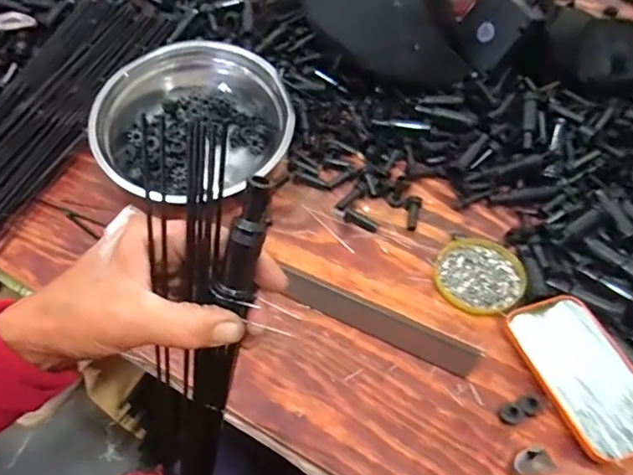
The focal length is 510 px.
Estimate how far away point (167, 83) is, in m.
0.581
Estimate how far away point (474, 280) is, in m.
0.511
